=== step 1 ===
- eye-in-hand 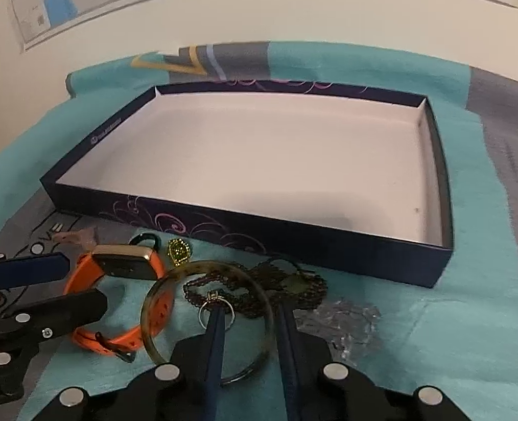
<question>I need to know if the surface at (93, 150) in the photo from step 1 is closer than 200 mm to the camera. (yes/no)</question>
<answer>no</answer>
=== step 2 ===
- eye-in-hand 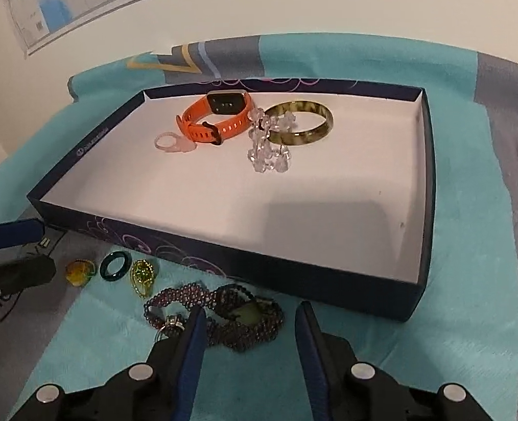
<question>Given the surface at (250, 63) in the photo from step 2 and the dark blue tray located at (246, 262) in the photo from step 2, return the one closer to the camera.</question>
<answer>the dark blue tray located at (246, 262) in the photo from step 2</answer>
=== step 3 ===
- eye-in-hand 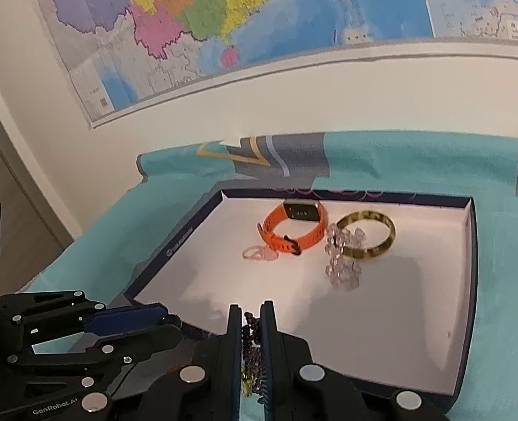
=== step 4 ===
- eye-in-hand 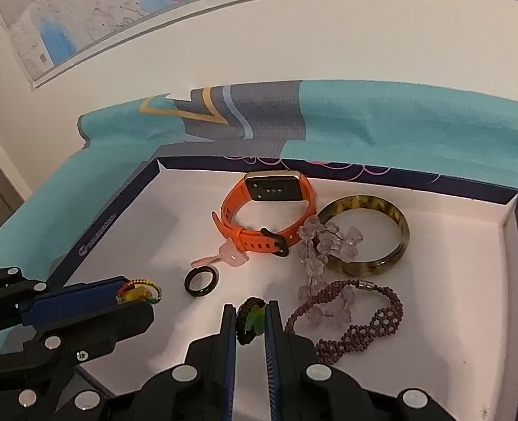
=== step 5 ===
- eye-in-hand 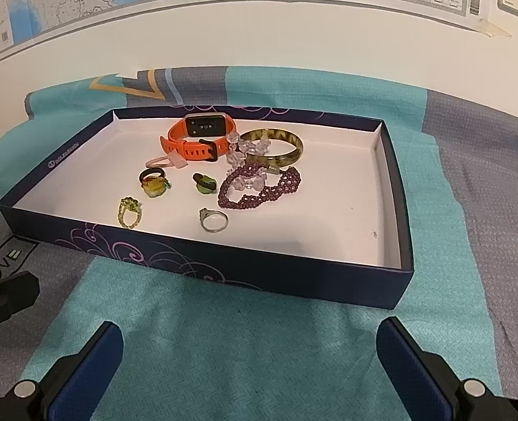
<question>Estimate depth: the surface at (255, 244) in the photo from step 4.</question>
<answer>195 mm</answer>
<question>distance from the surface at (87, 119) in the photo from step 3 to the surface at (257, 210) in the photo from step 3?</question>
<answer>621 mm</answer>
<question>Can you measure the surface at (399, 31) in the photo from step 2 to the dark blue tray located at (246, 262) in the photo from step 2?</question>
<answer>309 mm</answer>
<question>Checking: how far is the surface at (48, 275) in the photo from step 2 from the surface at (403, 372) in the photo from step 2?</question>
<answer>191 mm</answer>
